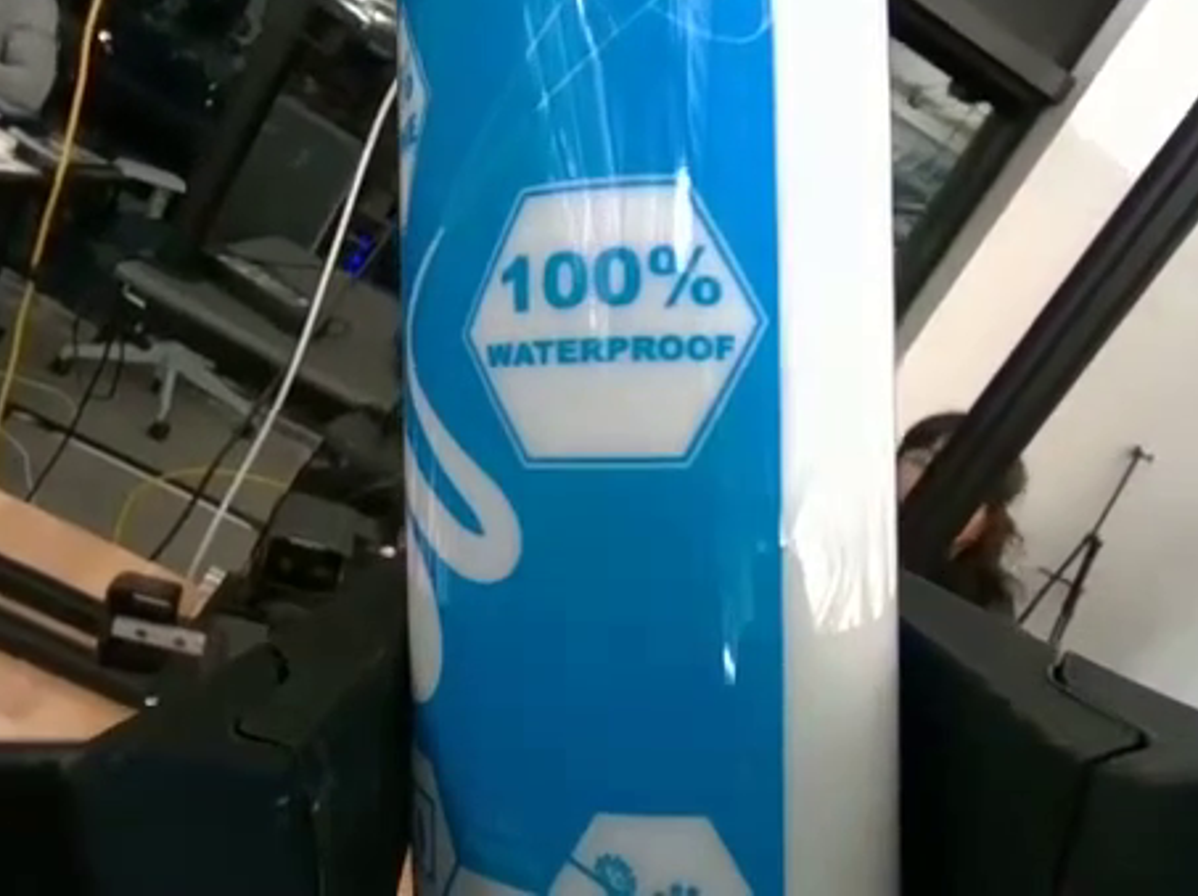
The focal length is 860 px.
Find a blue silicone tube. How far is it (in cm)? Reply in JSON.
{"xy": [649, 331], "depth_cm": 6.3}
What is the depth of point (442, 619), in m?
0.071
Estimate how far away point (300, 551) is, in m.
0.453
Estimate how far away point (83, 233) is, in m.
2.370
